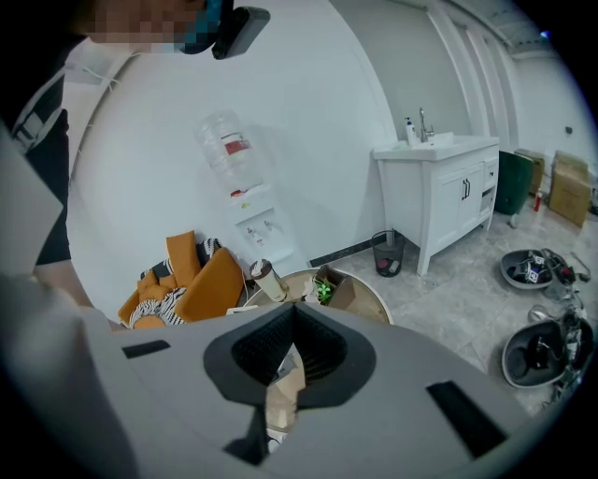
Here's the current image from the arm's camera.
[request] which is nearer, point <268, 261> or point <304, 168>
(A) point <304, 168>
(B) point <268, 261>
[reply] (B)
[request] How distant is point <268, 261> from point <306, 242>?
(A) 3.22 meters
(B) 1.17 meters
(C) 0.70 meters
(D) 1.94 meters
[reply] (C)
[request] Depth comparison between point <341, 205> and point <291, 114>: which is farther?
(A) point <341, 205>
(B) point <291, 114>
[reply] (A)
